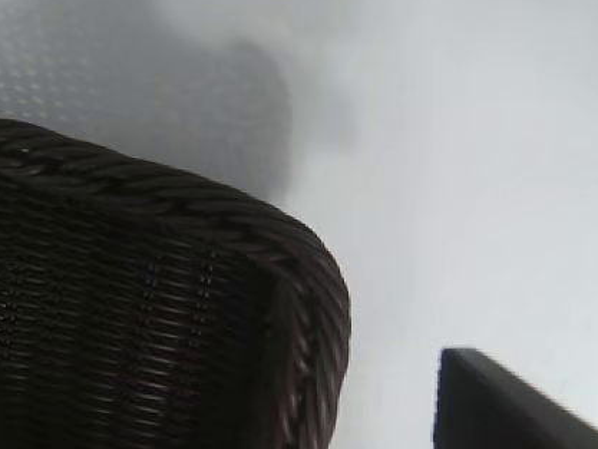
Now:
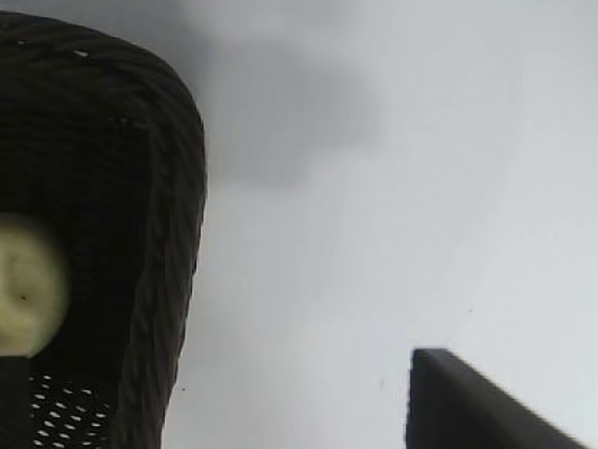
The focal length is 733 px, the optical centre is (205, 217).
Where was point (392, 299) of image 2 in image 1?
hidden
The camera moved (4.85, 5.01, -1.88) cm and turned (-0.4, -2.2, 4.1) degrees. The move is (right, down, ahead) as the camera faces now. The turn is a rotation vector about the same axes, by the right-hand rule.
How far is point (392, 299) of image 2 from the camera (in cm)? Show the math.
Same point in image 1: hidden, so can't triangulate
Depth by eye ≈ 31.5 cm
